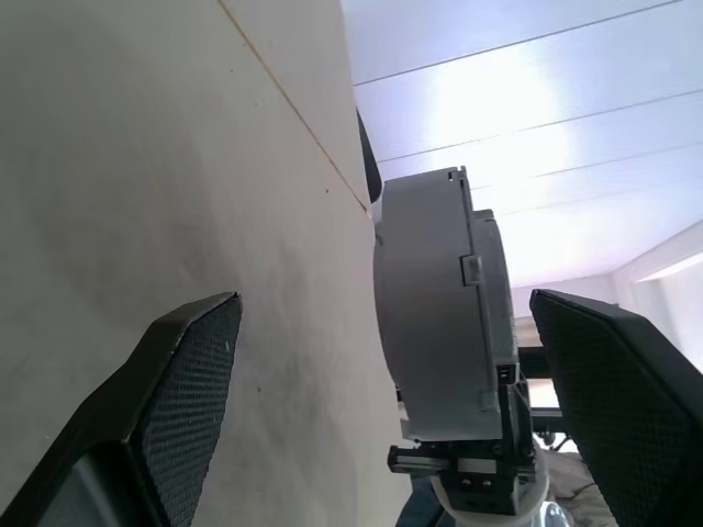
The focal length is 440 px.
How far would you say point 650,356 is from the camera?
0.065 metres

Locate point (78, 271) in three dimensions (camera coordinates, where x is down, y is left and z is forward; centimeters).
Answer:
(0.2, 7.7, 12.1)

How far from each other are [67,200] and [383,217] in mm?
91

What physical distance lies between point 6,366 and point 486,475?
179 millimetres

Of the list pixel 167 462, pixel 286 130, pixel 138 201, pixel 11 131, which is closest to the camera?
pixel 167 462

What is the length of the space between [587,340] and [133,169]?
14.7cm

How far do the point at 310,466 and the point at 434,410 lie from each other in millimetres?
166

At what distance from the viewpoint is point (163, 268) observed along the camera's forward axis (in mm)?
156

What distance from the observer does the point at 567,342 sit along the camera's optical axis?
3.44 inches

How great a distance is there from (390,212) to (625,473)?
0.286ft

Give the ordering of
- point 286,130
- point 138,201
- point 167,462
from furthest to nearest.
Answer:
point 286,130, point 138,201, point 167,462

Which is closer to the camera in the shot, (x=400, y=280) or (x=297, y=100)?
(x=400, y=280)

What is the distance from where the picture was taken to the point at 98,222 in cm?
13.1

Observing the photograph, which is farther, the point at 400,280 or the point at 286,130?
the point at 286,130

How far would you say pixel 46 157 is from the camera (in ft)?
0.383

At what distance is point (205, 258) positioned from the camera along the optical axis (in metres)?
0.185

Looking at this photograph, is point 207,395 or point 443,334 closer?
point 207,395

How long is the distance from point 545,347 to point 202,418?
75mm

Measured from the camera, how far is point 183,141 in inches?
7.25

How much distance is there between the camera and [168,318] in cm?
7.8

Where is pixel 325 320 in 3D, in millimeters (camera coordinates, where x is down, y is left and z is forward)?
(43, 21, 334)

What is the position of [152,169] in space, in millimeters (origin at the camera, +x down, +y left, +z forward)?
(-36, 75, 160)

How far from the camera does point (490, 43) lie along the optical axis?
92.5 cm
